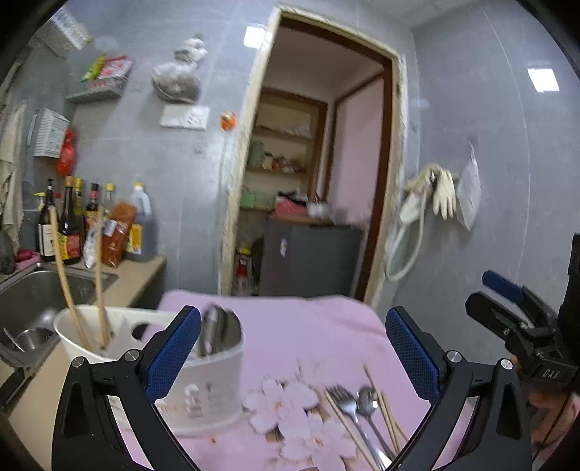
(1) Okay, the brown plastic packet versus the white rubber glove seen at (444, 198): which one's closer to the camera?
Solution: the brown plastic packet
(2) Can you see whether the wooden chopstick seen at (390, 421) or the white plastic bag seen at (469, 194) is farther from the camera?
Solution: the white plastic bag
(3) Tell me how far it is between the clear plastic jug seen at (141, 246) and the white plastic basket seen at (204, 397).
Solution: 59.2 centimeters
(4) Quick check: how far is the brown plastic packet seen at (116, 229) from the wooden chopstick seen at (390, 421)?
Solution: 76.7 centimeters
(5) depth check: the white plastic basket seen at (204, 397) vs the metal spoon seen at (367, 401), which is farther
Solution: the metal spoon
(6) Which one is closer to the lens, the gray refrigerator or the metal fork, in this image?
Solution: the metal fork
